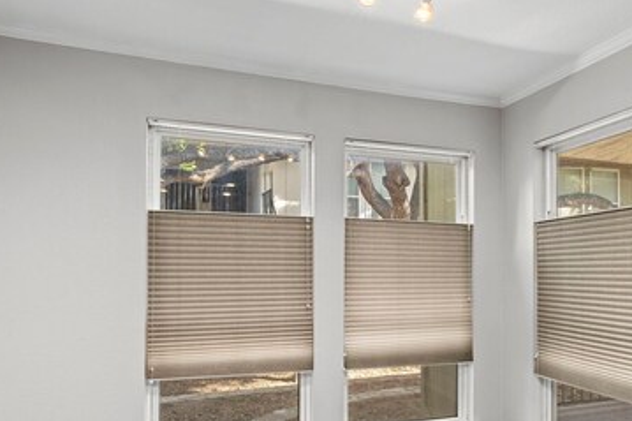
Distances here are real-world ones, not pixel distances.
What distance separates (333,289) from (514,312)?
127 centimetres

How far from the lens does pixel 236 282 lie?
309cm

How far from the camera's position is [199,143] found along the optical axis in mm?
3235

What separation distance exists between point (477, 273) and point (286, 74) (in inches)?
70.6

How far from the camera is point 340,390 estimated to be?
319cm

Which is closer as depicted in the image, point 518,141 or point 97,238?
point 97,238

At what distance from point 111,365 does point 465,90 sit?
2737 mm

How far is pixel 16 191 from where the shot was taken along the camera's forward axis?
2.87 metres

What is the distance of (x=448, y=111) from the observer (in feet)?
11.9

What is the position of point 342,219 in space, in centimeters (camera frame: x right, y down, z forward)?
(17, 6, 330)

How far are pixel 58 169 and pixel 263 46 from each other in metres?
1.24

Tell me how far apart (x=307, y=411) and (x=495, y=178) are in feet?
6.64

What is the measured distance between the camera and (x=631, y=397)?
2.43 m

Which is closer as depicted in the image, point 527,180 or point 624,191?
point 624,191

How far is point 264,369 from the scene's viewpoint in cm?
304

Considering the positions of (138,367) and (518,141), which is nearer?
(138,367)

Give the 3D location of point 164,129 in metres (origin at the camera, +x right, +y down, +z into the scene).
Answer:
(-0.83, -0.44, 3.16)

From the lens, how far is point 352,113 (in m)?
3.42

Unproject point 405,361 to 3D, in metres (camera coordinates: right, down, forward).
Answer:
(0.59, 0.99, 3.31)

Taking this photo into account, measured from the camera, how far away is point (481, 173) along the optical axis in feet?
11.9

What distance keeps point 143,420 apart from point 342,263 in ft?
4.68
